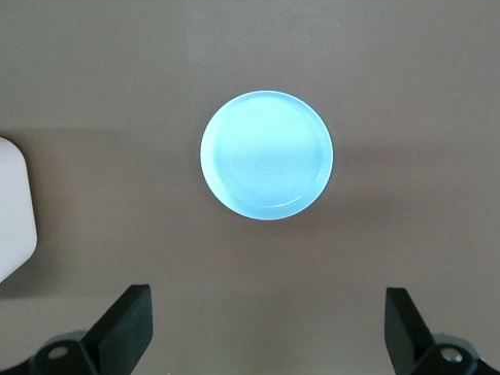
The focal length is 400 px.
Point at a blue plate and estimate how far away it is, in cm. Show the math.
Position in the image: (266, 154)
Endpoints: (200, 155), (332, 155)
Span in the image = 332 - 200 = 132 px
Actual span ≈ 18.5 cm
Depth = focal length × actual span / span in the image = 400 × 18.5 / 132 = 56.1 cm
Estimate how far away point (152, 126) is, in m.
0.567
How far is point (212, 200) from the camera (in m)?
0.587
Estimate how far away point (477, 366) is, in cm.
10.2
